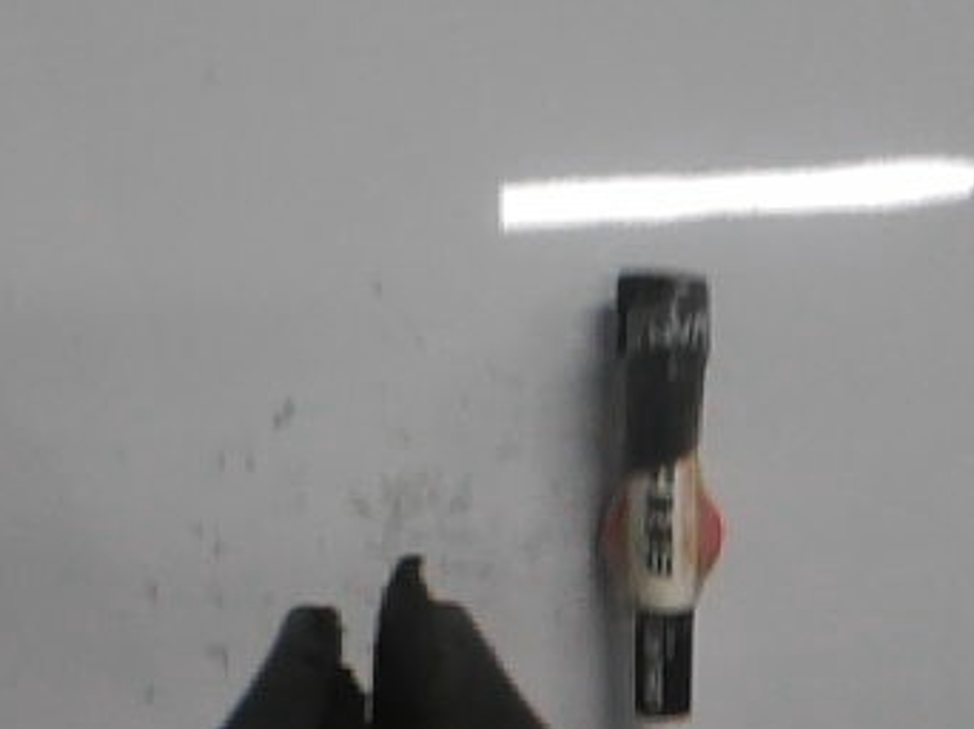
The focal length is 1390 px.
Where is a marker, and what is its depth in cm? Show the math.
Pixel: (662, 528)
Edge pixels: (605, 549), (719, 549)
Apparent size = 719 - 605 = 114 px
True size: about 2.7 cm
Distance = focal length * true size / apparent size = 1390 * 2.7 / 114 = 32.9 cm
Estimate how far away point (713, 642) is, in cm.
36.1
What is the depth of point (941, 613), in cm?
35.9
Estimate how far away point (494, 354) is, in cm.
35.4
